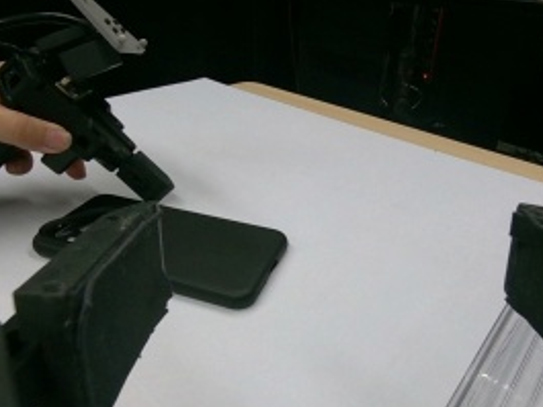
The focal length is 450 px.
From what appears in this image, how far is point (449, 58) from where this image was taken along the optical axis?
1873mm

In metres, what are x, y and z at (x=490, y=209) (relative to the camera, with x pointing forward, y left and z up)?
(0.365, -0.186, -0.005)

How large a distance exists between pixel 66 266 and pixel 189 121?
1.588 ft

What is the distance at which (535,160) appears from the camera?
182.9cm

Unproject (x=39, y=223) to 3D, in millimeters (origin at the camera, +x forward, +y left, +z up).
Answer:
(346, 174, -15)

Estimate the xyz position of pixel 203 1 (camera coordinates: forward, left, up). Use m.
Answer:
(1.156, 0.174, 0.527)

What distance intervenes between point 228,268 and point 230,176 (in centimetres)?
14.8

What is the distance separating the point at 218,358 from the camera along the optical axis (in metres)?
0.235

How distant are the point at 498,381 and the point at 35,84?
32.4 centimetres

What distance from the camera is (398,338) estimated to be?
0.245 meters

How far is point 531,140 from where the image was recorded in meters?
1.809

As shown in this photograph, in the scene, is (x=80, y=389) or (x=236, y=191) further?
(x=236, y=191)

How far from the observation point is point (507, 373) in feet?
0.731

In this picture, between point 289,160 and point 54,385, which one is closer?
point 54,385

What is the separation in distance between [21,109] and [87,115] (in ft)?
0.129

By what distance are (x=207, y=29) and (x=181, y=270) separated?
105.0 centimetres

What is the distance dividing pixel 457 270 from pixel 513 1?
94.4cm

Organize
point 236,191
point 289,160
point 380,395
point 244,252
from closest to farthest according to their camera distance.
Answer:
point 380,395
point 244,252
point 236,191
point 289,160

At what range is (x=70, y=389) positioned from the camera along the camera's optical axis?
66mm

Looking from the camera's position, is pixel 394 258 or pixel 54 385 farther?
pixel 394 258

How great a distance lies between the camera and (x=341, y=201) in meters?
0.377

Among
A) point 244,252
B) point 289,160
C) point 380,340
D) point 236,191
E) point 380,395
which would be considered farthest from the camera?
point 289,160

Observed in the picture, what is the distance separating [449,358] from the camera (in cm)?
23.2
